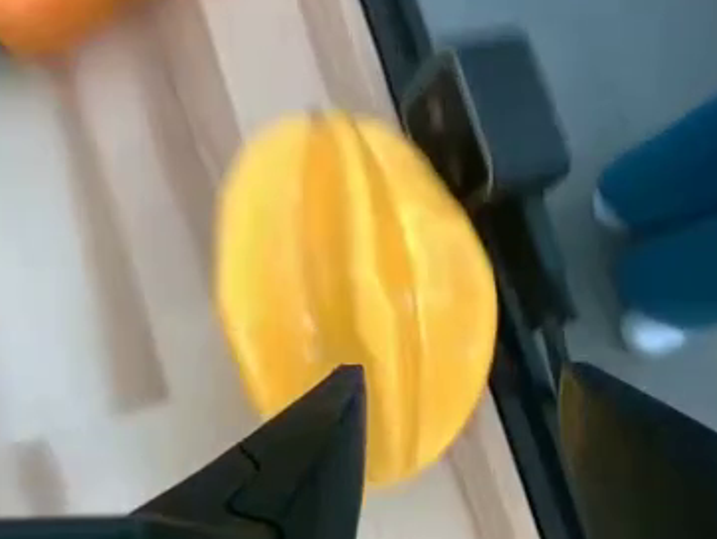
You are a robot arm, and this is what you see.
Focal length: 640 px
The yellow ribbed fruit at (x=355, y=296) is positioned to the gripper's left.
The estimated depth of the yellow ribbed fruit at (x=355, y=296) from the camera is 6 in.
